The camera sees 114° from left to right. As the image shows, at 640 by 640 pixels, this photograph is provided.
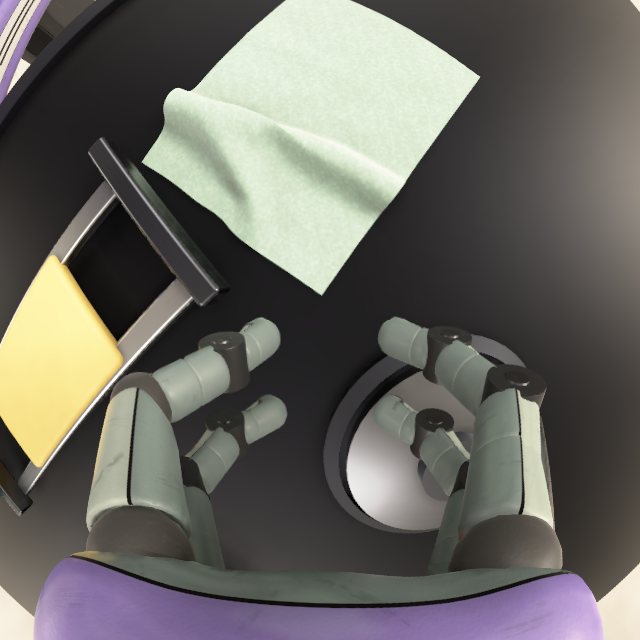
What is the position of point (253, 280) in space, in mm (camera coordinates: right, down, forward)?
(-41, -24, 195)

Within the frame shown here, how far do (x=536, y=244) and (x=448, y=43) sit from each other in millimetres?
169

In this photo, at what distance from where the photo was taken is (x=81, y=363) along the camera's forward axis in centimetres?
17.8

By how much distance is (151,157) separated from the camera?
0.179 metres

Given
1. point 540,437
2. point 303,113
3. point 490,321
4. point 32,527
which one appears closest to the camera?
point 540,437

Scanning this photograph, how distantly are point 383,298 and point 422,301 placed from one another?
2.6 centimetres

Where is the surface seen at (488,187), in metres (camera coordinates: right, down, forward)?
(0.115, -0.090, 0.186)

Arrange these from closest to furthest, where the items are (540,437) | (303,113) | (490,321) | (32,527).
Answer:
1. (540,437)
2. (303,113)
3. (490,321)
4. (32,527)

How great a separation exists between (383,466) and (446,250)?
0.474 feet

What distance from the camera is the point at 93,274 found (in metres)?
0.192

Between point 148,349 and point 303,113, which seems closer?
point 303,113

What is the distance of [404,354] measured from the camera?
0.113 m

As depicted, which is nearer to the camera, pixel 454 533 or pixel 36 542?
pixel 454 533

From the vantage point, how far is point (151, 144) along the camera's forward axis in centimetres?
17.9

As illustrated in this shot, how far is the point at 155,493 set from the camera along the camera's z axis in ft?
0.144

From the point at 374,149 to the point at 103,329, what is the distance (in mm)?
212

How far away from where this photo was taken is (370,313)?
198mm

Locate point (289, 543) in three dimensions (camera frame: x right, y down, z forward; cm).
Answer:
(-2.6, 19.0, 22.7)

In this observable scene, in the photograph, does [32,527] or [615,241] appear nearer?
[615,241]

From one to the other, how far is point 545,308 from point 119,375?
1.006 ft

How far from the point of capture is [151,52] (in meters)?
0.166

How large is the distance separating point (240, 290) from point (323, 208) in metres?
0.072

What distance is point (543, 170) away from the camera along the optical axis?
0.183 metres
